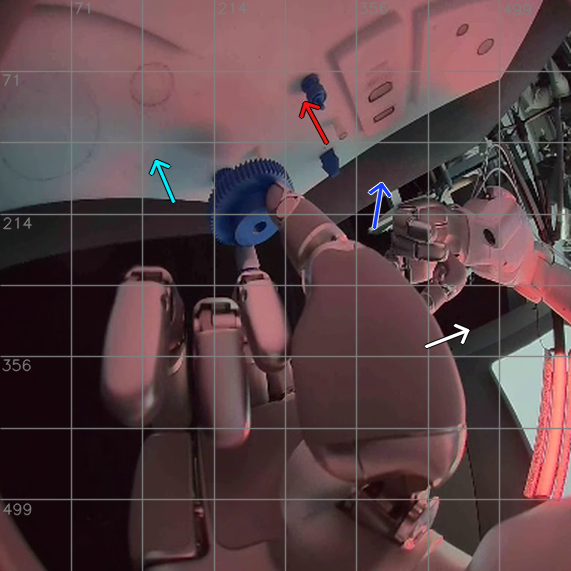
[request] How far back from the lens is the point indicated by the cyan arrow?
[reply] 0.118 m
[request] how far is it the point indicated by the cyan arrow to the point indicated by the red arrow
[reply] 0.117 m
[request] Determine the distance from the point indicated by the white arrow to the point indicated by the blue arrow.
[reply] 2.907 m
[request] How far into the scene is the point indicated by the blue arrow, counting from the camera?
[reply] 0.446 m
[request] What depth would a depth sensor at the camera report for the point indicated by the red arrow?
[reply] 0.131 m
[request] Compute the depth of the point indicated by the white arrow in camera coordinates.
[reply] 2.064 m
